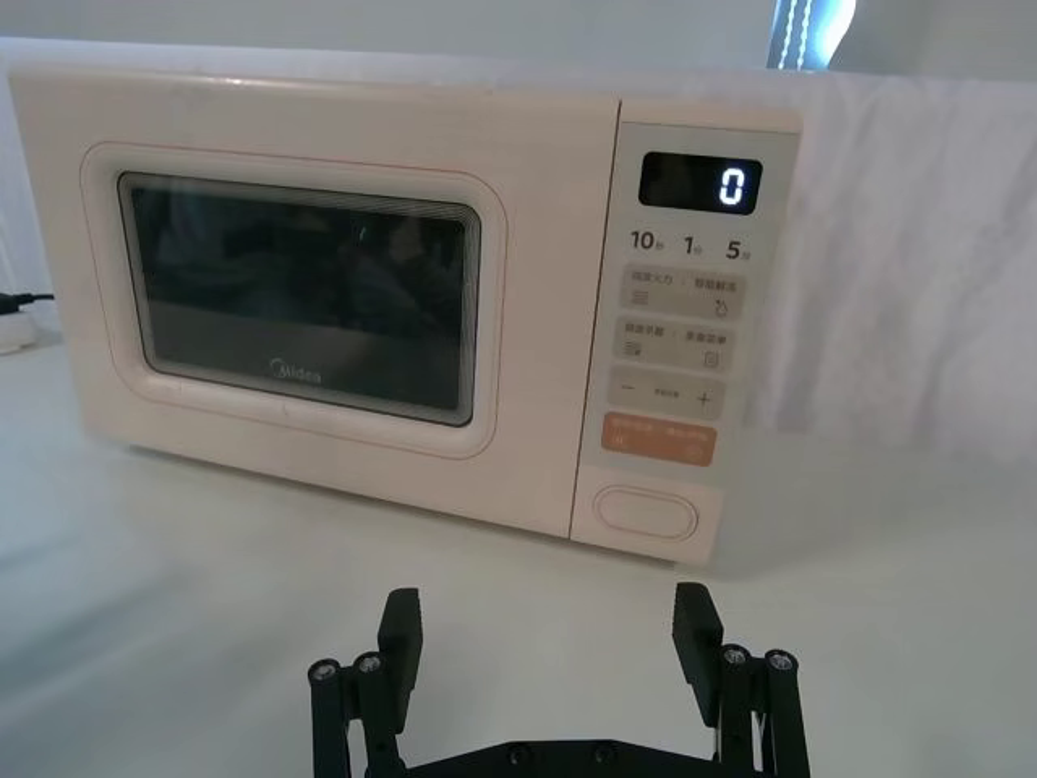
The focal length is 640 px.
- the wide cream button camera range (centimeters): 35.4
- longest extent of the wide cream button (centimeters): 5.7
